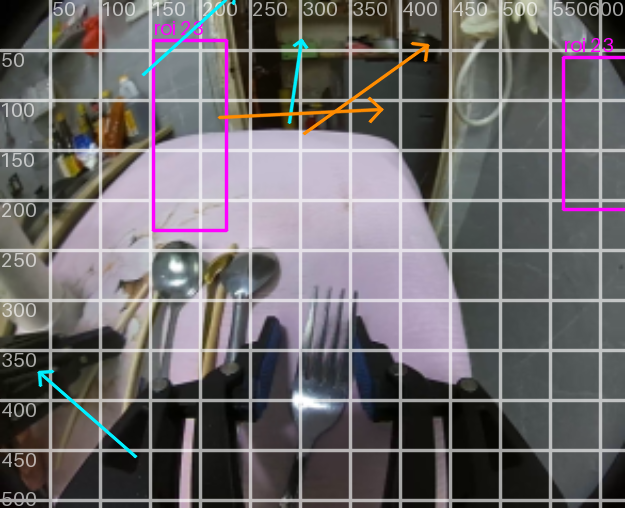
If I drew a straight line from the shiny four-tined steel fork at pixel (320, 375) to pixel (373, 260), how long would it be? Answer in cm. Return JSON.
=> {"answer_cm": 8.3}
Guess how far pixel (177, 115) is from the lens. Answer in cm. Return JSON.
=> {"answer_cm": 60.3}
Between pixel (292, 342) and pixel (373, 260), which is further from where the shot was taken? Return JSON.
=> {"answer": "pixel (373, 260)"}
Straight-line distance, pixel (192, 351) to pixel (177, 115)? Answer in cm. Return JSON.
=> {"answer_cm": 80.8}
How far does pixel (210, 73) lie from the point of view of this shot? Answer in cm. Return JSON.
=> {"answer_cm": 51.2}
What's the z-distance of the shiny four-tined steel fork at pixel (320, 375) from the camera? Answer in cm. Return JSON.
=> {"answer_cm": 10.9}
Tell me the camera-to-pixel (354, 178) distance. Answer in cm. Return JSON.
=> {"answer_cm": 22.6}
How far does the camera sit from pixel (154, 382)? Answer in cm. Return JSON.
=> {"answer_cm": 6.3}
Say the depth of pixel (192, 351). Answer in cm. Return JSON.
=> {"answer_cm": 12.5}
